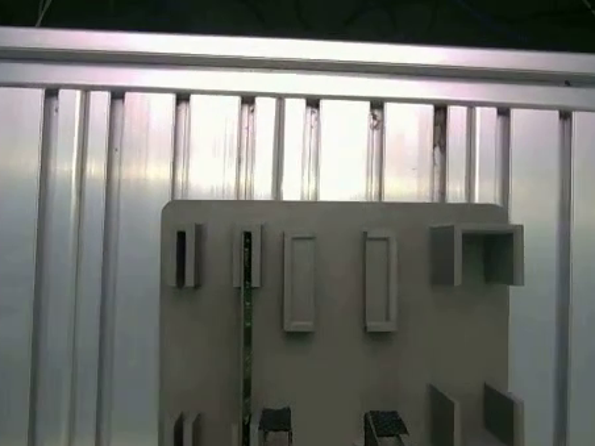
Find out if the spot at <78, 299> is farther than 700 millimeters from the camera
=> nope
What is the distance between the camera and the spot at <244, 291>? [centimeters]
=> Depth: 29.2 centimeters.
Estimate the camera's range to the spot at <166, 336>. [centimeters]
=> Close to 30.4 centimeters.
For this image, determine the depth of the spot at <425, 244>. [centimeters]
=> It's 31.2 centimeters away.
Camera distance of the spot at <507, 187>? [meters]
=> Roughly 0.325 meters from the viewpoint.
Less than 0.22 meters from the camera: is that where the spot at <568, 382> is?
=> nope
